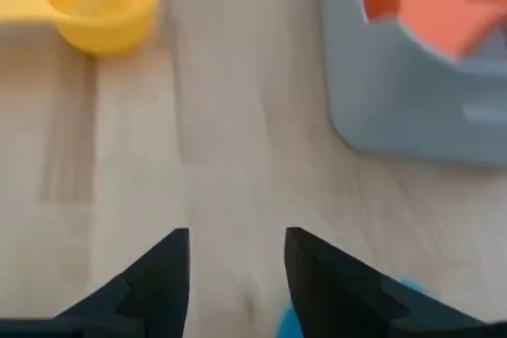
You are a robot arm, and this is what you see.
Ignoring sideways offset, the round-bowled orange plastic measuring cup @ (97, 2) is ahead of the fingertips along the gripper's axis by 15.9cm.
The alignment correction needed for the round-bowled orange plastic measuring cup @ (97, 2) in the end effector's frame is 7.5cm to the left and 7.7cm up.
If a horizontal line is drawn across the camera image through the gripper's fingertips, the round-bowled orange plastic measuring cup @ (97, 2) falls above it.
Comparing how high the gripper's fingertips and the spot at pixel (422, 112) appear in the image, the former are lower.
